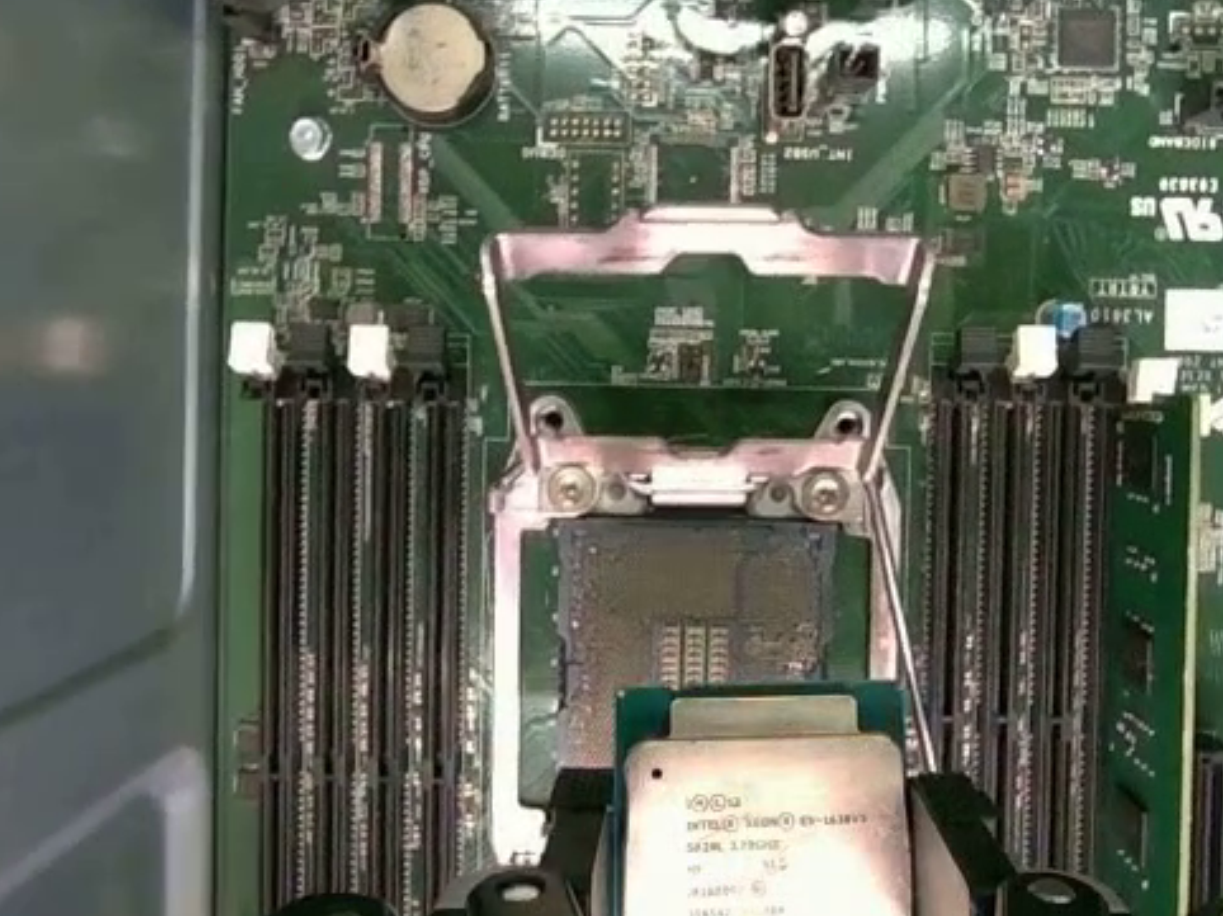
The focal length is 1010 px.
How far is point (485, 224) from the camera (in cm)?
18.9
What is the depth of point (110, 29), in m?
0.16
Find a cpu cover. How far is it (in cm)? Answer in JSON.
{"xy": [709, 232], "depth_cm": 13.1}
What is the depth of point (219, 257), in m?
0.19
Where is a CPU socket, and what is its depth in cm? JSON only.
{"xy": [704, 610], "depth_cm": 18.6}
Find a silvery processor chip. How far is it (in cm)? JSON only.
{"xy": [767, 876], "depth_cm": 13.6}
